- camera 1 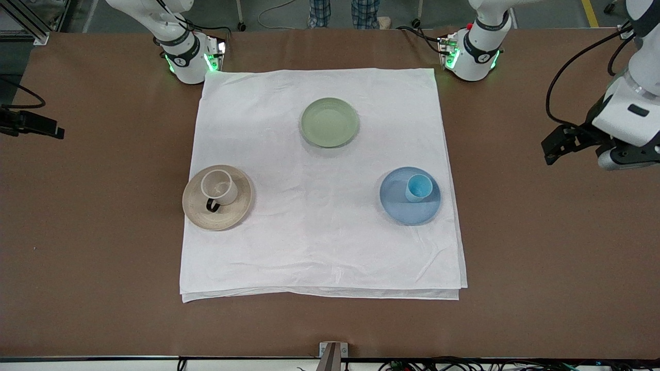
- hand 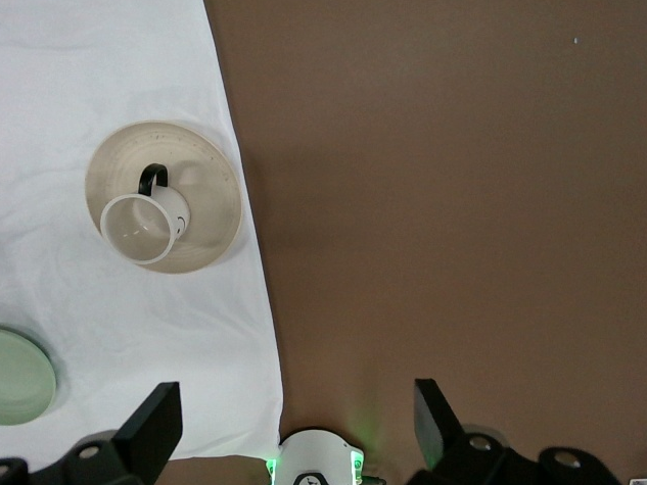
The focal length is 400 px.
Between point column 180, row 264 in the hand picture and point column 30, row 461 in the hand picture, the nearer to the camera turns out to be point column 180, row 264 in the hand picture.
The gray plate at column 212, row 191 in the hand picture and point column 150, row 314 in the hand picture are 23 cm apart.
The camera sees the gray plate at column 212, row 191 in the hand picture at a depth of 56 cm.
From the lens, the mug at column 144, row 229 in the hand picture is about 57 cm away.
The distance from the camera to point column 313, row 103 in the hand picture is 53 cm.
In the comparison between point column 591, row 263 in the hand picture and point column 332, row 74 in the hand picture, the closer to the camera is point column 332, row 74 in the hand picture.
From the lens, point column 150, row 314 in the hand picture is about 62 cm away.
